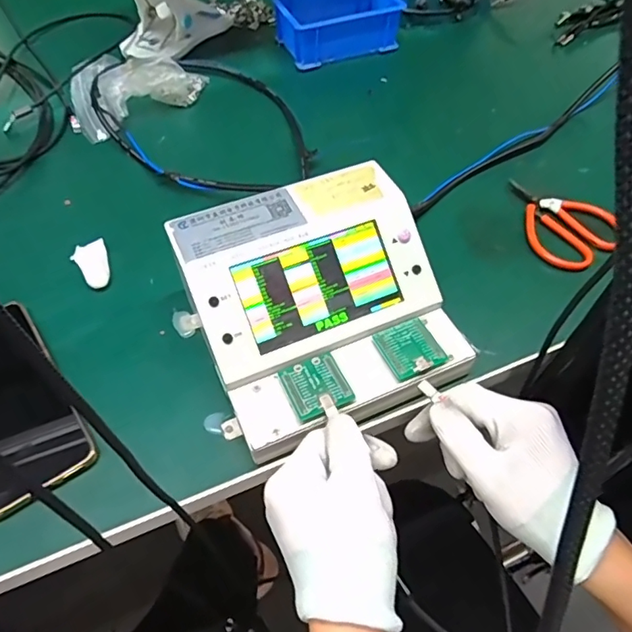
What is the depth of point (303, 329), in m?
0.333
